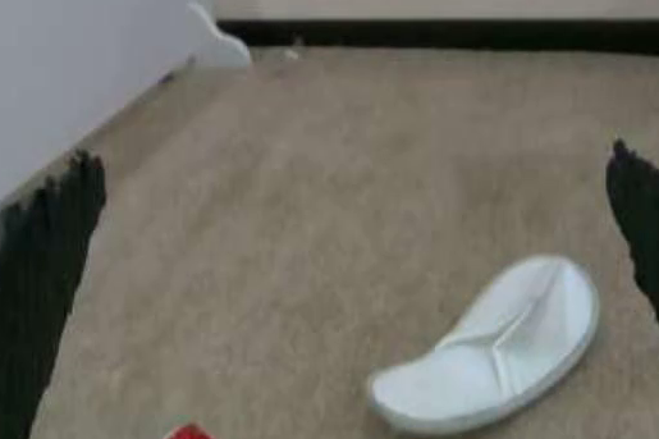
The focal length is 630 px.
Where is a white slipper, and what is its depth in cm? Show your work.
Position in the image: (524, 334)
Edge pixels: (462, 317), (529, 402)
Size in pixels = sqrt((529 - 462)^2 + (402 - 317)^2) = 108 px
True size: about 9.5 cm
Distance from the camera = focal length * true size / size in pixels = 630 * 9.5 / 108 = 55.4 cm
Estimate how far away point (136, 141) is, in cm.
110.8
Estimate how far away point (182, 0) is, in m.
1.34
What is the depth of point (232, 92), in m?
1.24
